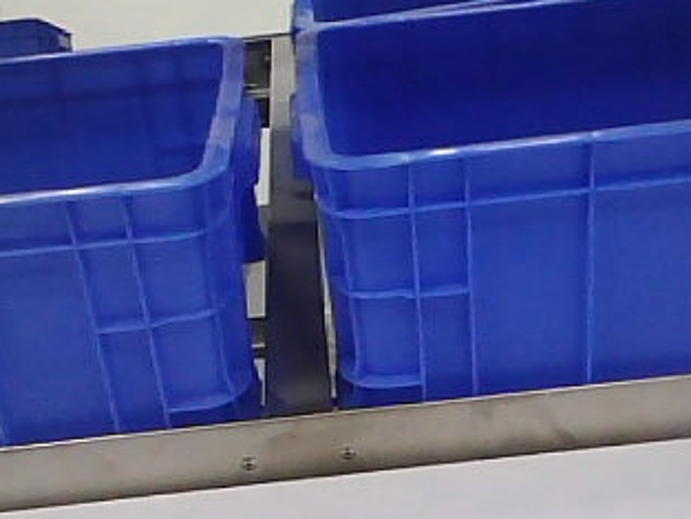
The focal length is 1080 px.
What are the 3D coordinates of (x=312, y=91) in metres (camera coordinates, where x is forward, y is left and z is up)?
(0.682, 0.021, 0.103)

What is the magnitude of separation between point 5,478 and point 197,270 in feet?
0.547

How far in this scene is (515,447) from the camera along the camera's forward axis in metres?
0.614

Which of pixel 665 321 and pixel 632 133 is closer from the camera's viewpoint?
pixel 632 133

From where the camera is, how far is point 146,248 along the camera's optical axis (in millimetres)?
564

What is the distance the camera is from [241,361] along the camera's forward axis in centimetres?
62.0

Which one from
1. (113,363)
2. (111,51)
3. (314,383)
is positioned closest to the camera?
(113,363)

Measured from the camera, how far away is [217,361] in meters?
0.597

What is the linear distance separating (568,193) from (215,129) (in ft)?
0.671

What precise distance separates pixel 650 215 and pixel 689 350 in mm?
89

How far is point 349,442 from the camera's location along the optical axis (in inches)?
23.98

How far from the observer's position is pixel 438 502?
1.842 feet

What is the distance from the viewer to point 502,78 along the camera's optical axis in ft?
2.803

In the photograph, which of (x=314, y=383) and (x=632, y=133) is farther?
(x=314, y=383)

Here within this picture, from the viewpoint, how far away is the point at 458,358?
605mm

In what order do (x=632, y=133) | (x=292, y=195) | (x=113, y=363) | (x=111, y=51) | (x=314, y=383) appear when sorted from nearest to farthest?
(x=632, y=133) < (x=113, y=363) < (x=314, y=383) < (x=111, y=51) < (x=292, y=195)

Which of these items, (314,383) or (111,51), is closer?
(314,383)

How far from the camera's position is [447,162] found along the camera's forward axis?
554 millimetres

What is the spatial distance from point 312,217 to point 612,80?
0.846 feet

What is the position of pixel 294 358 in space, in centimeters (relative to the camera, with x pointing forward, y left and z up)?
(66.7, 3.1, -6.1)

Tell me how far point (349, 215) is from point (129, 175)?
0.347 m

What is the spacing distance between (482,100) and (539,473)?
368 mm

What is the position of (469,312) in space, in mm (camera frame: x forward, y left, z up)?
(592, -67, -29)
